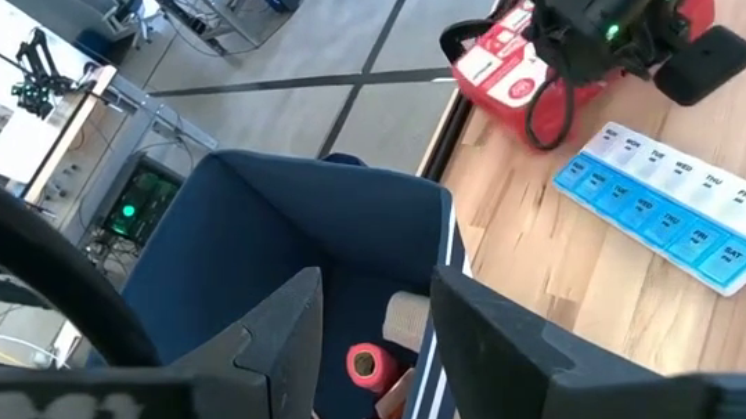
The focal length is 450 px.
- Is the separation between the pink-red roll at pixel column 367, row 365 and the tool tip below 56 cm?
1: No 2: Yes
- 2
